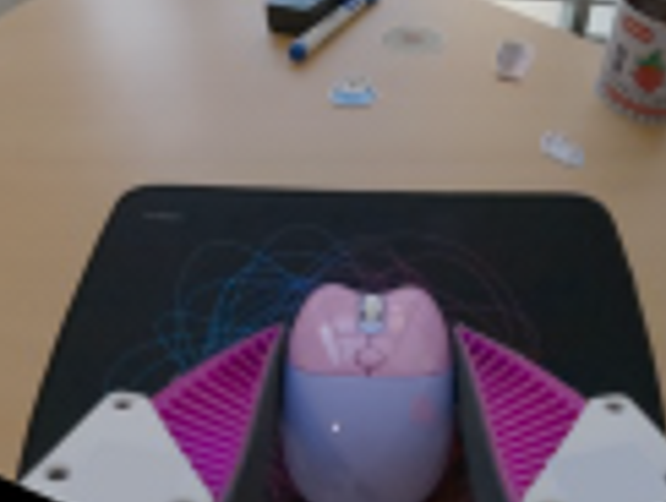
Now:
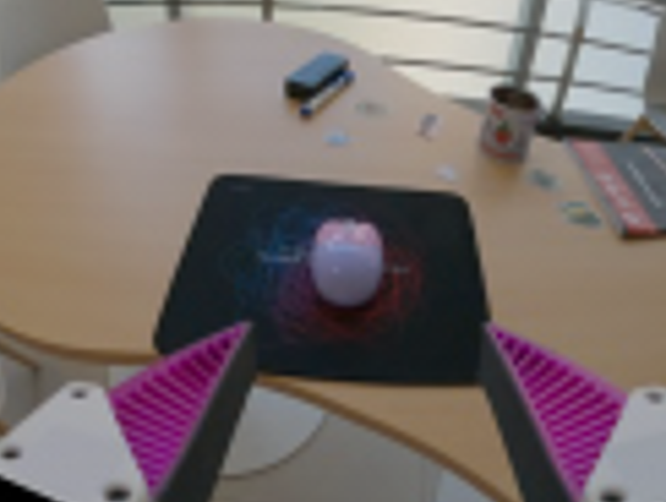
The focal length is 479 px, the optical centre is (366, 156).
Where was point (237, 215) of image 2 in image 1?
[149, 279]
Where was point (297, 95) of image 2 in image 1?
[286, 27]
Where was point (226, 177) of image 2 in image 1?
[144, 192]
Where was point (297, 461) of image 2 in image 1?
hidden
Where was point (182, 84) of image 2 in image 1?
[122, 35]
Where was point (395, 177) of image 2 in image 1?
[467, 166]
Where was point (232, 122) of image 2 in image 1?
[177, 85]
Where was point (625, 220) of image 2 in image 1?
out of view
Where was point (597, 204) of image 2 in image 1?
out of view
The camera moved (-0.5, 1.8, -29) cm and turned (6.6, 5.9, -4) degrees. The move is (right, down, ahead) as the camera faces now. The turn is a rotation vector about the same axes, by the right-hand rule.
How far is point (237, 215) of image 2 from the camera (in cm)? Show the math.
Same point in image 1: (149, 279)
Lens distortion: too large to triangulate
Estimated depth ≈ 50.2 cm
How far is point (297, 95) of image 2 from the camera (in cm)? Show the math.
Same point in image 1: (286, 27)
Lens distortion: small
With the camera's turn undone = (286, 27) rotated by (-6.6, -5.9, 4) degrees = (244, 76)
Shift in x = 244 − 297 = -53 px
Pixels from centre = 244 − 366 = -122 px
Depth = (focal length × move right − pixels from centre × move ahead) / shift = (479 × (-0.5) − (-122) × (-29)) / (-53) = (-239.5 − 3538) / (-53) = -3777.5 / (-53) = 71.3 cm
